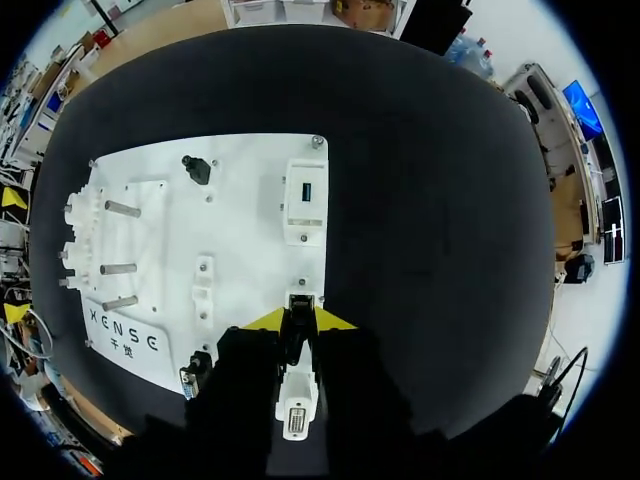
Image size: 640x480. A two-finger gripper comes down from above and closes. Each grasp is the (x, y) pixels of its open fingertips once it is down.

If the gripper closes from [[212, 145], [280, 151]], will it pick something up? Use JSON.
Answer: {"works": false, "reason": "misses"}

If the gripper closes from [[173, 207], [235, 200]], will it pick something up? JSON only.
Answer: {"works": false, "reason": "misses"}

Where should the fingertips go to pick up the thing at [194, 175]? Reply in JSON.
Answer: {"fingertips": [[174, 190], [241, 161]]}

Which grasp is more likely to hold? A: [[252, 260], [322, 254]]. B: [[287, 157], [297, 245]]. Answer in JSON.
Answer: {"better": "B", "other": "misses"}

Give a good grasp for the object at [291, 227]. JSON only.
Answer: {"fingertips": [[271, 197], [339, 199]]}

